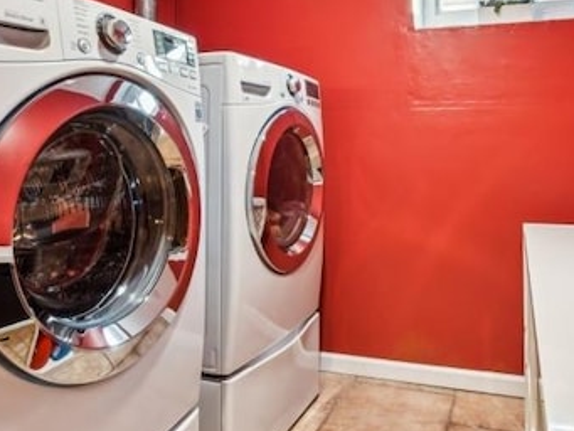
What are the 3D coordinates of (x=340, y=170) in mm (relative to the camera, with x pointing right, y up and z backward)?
(251, 205, -2236)

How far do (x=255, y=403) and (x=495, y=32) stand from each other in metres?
1.65

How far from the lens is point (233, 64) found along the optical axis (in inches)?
57.2

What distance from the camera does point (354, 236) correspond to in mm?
2242

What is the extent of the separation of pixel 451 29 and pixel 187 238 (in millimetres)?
1431

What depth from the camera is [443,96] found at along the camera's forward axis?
2010 mm

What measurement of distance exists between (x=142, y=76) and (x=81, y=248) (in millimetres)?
402

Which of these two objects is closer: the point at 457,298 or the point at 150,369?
the point at 150,369

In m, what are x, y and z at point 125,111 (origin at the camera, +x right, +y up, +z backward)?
(-0.32, 0.21, -1.06)

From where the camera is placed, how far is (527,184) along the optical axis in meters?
1.91

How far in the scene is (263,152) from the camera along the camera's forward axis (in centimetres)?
157

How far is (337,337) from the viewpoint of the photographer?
2335 millimetres

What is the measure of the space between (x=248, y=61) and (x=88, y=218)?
647 millimetres

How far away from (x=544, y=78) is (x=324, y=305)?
1.38 m

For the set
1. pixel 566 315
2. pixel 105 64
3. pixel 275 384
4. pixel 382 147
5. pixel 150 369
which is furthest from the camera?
pixel 382 147

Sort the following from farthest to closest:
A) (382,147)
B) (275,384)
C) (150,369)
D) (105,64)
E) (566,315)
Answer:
(382,147) → (275,384) → (150,369) → (105,64) → (566,315)

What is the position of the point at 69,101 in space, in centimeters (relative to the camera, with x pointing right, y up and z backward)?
(-37, 20, -93)

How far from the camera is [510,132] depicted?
1.91 metres

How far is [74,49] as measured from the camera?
3.07ft

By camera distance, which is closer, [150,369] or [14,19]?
[14,19]

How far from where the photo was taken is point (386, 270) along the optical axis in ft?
7.22

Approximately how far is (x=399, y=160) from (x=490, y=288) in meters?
0.66

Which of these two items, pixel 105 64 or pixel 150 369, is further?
pixel 150 369
